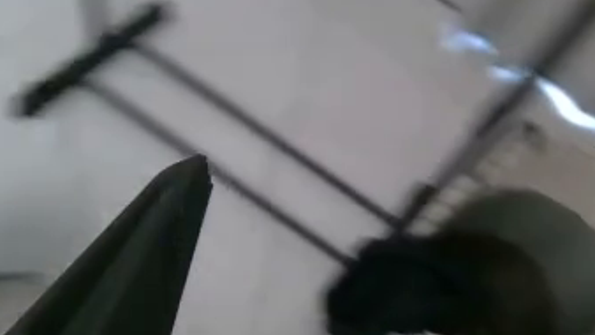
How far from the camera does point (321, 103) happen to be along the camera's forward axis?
1349 millimetres

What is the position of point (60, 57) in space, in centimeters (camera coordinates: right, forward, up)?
(-47.6, 124.2, 22.4)

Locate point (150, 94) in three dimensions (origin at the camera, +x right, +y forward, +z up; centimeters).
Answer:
(-30.1, 125.0, 15.3)

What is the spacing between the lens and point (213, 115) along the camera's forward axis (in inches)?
49.63

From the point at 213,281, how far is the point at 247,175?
0.237 metres

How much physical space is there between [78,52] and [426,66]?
827mm

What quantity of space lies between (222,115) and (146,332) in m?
1.115

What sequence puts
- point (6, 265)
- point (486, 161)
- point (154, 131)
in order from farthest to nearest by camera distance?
point (154, 131)
point (6, 265)
point (486, 161)

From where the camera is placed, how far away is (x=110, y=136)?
3.872ft

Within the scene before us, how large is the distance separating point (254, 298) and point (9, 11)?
30.76 inches

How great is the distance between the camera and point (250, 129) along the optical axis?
1.265 m

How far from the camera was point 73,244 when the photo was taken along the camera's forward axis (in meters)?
1.057

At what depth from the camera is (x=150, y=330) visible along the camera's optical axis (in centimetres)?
16.9

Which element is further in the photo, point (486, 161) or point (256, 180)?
point (256, 180)

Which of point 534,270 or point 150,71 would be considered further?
point 150,71

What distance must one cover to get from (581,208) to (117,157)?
0.876m

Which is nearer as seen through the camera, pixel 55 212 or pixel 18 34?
pixel 55 212

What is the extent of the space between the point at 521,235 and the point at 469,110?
0.498 metres

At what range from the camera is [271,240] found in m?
1.147

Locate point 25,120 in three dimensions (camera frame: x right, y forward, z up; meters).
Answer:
(-0.506, 1.153, 0.087)

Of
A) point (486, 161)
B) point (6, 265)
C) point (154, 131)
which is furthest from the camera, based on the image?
point (154, 131)

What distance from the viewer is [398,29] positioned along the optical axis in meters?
1.528

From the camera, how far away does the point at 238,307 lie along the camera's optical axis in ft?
3.504
